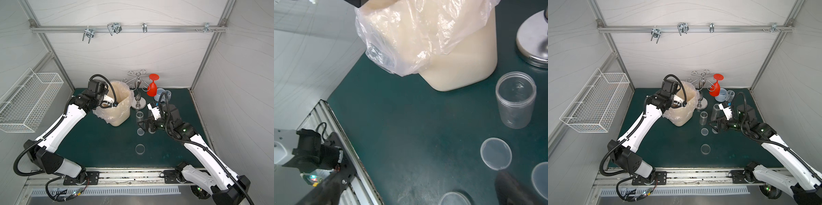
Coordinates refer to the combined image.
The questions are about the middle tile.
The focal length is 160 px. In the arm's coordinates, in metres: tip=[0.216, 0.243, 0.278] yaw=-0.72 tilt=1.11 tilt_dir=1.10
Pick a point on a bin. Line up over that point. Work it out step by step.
Bin: at (466, 69)
Where the gripper would land: (482, 196)
Error right in the picture ~ 0.025 m (as if seen from straight overhead; perspective puts the point's pixel left of the landing spot)
Error up in the picture ~ 0.215 m
Picture right, in the arm's axes = (cos(yaw), sin(yaw)) = (cos(-0.72), sin(-0.72)) = (0.752, -0.659)
Picture up, in the arm's axes = (-sin(yaw), cos(yaw)) = (0.659, 0.752)
Move = error right * picture right + error up * picture up = 0.025 * (0.752, -0.659) + 0.215 * (0.659, 0.752) = (0.160, 0.145) m
Target = tip + move = (0.216, 0.243) + (0.160, 0.145) = (0.376, 0.388) m
Length of the move = sqrt(0.160**2 + 0.145**2) = 0.216 m
Lined up before moving (within 0.02 m)? 0.216 >= 0.02, so no
